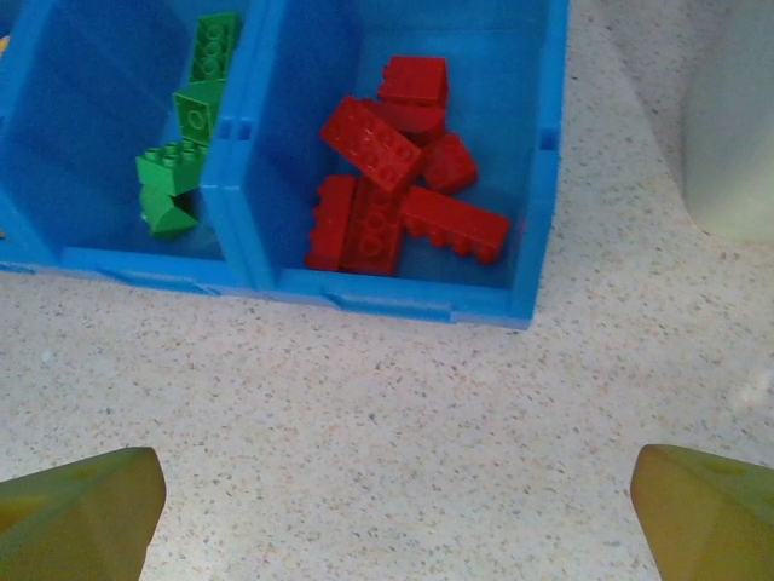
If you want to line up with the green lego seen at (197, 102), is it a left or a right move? Left
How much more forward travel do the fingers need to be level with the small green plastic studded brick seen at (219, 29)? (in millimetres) About 349 mm
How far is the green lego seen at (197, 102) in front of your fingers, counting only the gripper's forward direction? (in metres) About 0.276 m
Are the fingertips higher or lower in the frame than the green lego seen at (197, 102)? Lower
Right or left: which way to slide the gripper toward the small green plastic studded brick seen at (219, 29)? Left
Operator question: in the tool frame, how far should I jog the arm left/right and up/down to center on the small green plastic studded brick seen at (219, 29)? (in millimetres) Left: 134 mm and up: 96 mm
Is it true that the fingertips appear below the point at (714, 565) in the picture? No
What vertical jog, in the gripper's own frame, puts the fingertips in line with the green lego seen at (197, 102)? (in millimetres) Up: 48 mm
